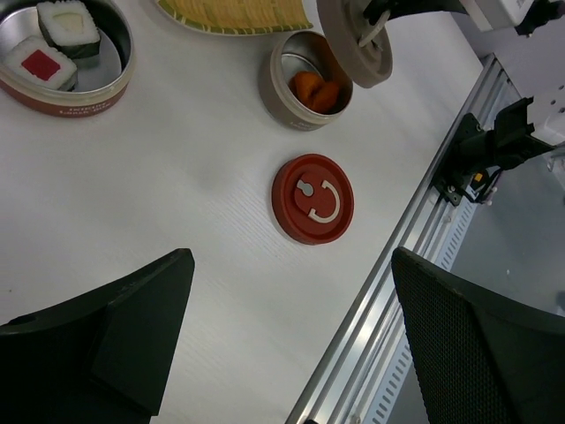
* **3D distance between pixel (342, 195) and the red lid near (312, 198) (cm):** 5.2
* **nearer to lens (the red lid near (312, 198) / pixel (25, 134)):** pixel (25, 134)
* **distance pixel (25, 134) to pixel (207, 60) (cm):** 20.3
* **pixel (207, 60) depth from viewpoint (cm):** 40.0
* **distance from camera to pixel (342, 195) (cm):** 46.1
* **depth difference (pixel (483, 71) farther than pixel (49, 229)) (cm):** 43.7
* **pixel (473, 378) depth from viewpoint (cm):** 8.2
